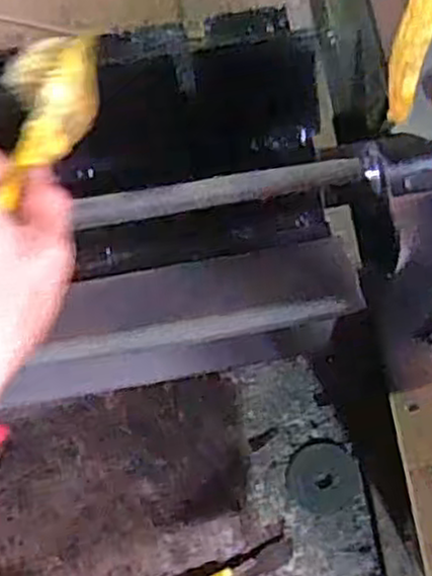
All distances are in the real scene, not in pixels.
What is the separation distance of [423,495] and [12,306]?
265 millimetres

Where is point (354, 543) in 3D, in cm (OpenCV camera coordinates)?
(11.3, 20.7, 61.9)

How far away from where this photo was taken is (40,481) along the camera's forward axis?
0.67 meters

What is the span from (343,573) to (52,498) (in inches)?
9.89

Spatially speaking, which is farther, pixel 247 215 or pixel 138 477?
pixel 138 477

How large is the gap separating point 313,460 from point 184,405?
0.12 meters

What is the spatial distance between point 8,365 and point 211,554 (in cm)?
37.9

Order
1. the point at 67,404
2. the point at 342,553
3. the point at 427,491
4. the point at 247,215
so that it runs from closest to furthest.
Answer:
the point at 427,491
the point at 247,215
the point at 342,553
the point at 67,404

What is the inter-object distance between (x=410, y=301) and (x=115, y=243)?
7.49 inches

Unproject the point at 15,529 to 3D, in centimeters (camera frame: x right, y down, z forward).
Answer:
(-16.6, 20.2, 65.6)

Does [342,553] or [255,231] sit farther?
[342,553]

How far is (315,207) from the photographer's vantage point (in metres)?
0.48

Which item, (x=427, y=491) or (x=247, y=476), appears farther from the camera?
(x=247, y=476)

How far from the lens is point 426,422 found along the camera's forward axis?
0.45 m

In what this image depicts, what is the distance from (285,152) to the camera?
0.47m

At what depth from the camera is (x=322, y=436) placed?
0.66 meters

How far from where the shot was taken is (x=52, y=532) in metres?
0.65

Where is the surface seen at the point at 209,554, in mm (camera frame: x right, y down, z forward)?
(-4, 217, 628)

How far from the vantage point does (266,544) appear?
2.059 feet

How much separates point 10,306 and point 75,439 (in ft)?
1.29

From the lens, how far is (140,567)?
63.2cm

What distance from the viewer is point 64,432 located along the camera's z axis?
678 millimetres

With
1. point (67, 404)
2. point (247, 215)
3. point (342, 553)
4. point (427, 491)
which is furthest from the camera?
point (67, 404)
